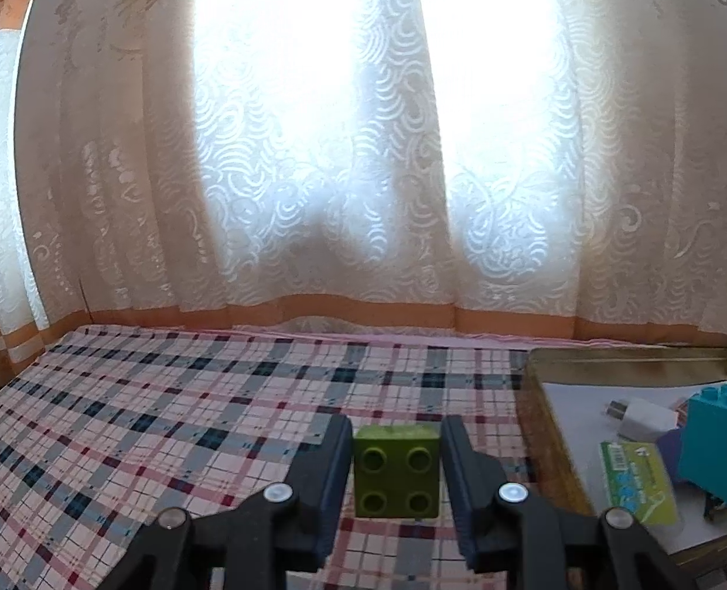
Compute the depth of the point at (306, 370) in camera coordinates. Answer: The range from the camera to the point at (306, 370) is 34.7 centimeters.
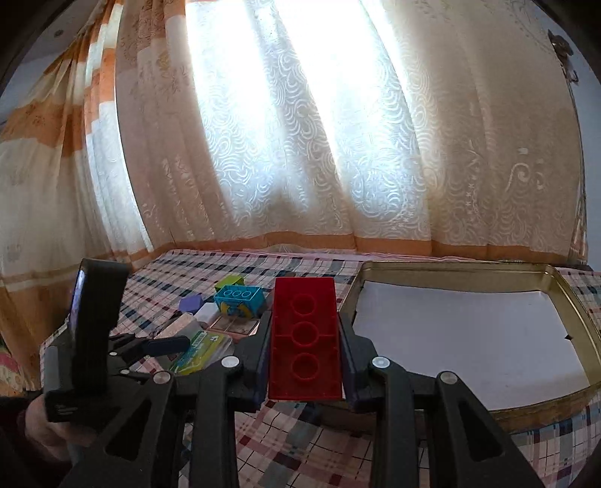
Compute the depth of the point at (262, 419) in camera coordinates. Answer: The range from the camera to the point at (262, 419) is 16.6 centimeters.
